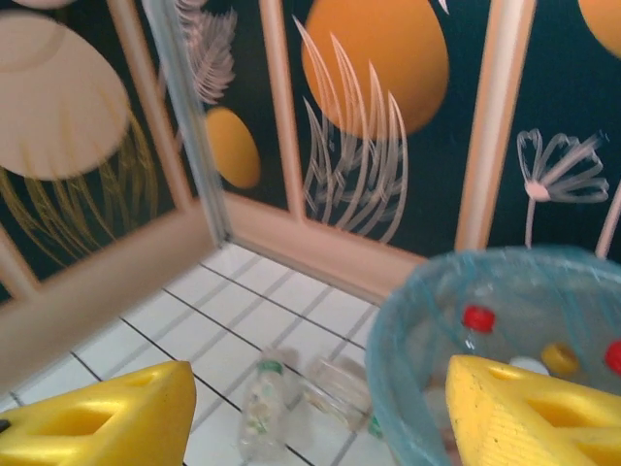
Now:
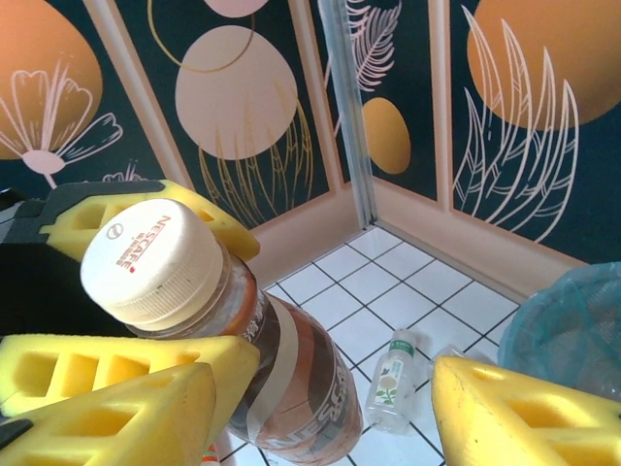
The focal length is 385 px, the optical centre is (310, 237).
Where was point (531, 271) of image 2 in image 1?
[380, 271]
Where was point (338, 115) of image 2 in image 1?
[178, 126]
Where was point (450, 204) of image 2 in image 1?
[302, 214]
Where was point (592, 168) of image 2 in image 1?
[419, 172]
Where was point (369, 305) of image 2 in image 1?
[233, 328]
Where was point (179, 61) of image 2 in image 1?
out of view
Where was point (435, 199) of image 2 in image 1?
[287, 210]
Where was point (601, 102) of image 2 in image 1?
[419, 113]
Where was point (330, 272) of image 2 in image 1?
[186, 298]
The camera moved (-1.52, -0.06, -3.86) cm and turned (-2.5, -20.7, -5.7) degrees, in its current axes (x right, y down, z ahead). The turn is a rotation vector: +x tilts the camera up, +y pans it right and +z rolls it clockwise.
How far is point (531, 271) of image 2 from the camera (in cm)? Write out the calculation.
Match in image 1: (380, 271)
Lens distortion: small
With the camera's turn undone = (380, 271) rotated by (2.5, 20.7, 5.7) degrees = (537, 273)
Parallax in x = 537 − 531 = 6 px, too small to triangulate
Depth by eye ≈ 68.0 cm
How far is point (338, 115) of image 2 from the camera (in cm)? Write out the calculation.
Match in image 1: (178, 126)
Lens distortion: small
With the camera's turn undone = (178, 126) rotated by (2.5, 20.7, 5.7) degrees = (333, 108)
Parallax in y = 108 − 115 = -7 px, too small to triangulate
Depth by eye ≈ 89.6 cm
